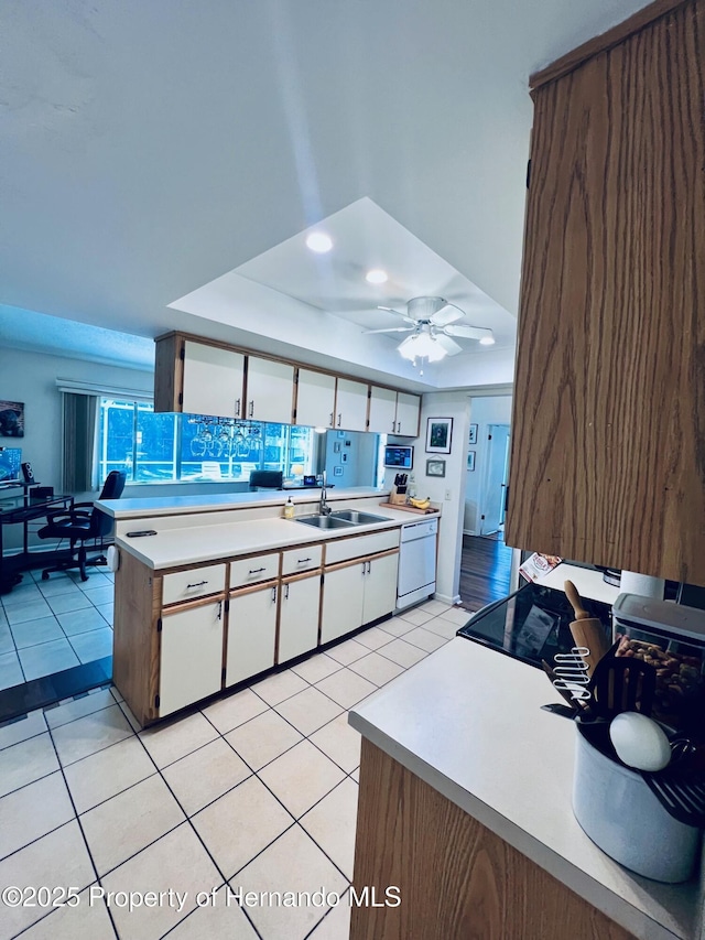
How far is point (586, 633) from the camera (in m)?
0.82
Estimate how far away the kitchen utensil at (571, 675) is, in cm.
77.6
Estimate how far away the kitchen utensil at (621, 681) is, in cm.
64.4
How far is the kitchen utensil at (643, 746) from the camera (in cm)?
55.0
